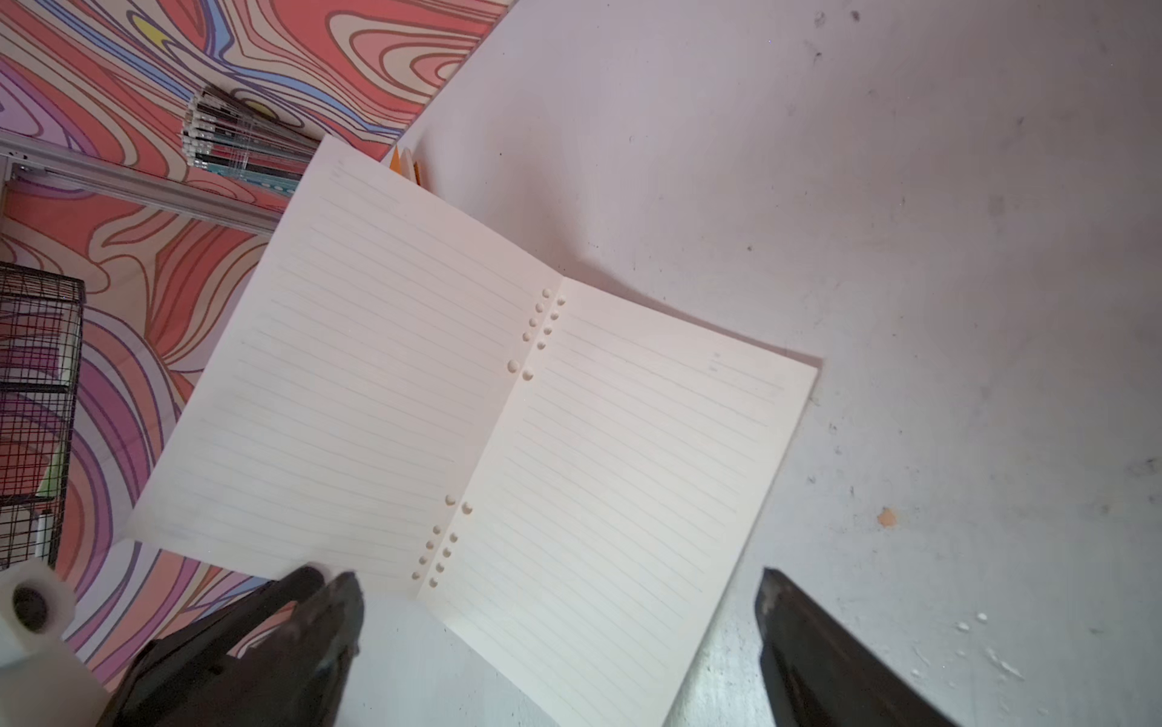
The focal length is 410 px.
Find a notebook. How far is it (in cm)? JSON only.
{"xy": [449, 425], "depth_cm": 26.9}
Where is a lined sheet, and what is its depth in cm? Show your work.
Location: (627, 468)
Opposite edges: (526, 692), (691, 325)
Size in pixels = sqrt((691 - 526)^2 + (692 - 325)^2) = 402 px
Actual size ≈ 25.4 cm
Depth = focal length * actual size / size in pixels = 410 * 25.4 / 402 = 25.9 cm
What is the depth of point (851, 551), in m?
0.163
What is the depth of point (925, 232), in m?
0.155
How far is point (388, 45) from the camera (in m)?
0.437
